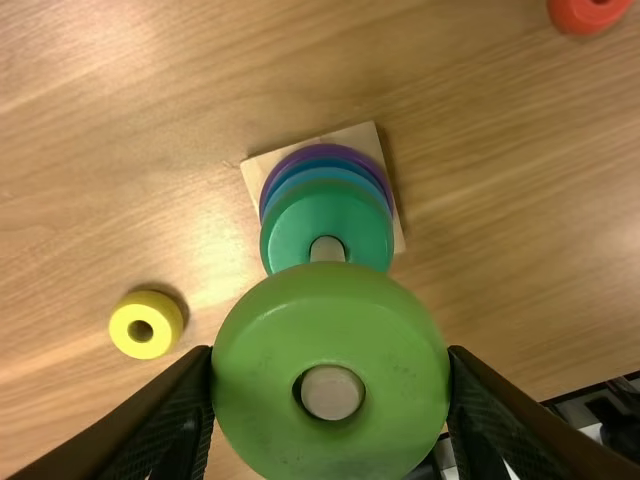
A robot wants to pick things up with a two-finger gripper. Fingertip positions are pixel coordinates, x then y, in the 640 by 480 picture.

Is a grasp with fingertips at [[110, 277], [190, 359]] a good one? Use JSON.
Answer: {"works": true}

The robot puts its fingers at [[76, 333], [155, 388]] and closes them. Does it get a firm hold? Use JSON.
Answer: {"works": false, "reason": "misses"}

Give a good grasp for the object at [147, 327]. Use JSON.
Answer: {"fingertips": [[109, 290], [191, 347]]}

